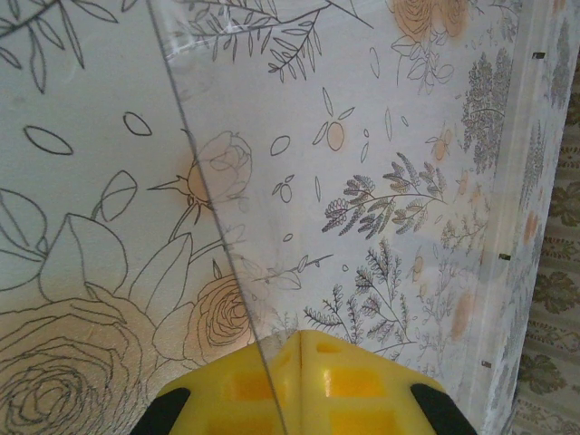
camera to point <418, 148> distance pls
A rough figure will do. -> 0.16 metres
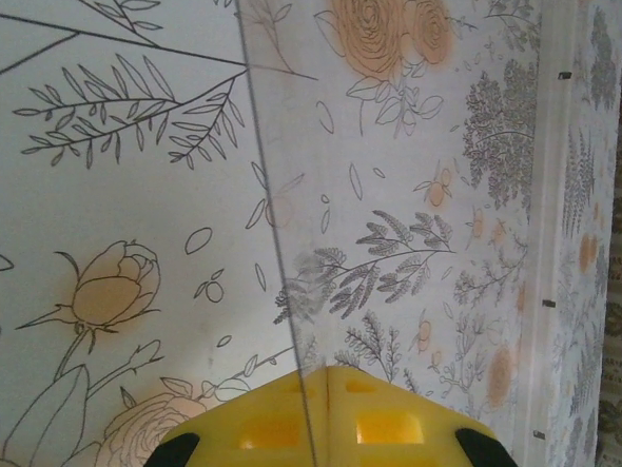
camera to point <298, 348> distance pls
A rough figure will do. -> 0.12 metres
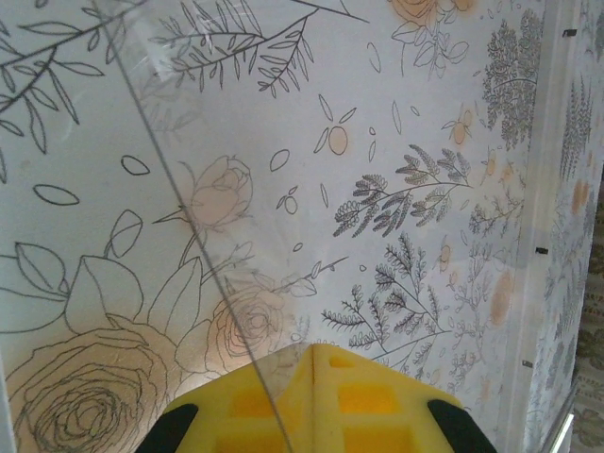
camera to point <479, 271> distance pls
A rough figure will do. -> 0.22 metres
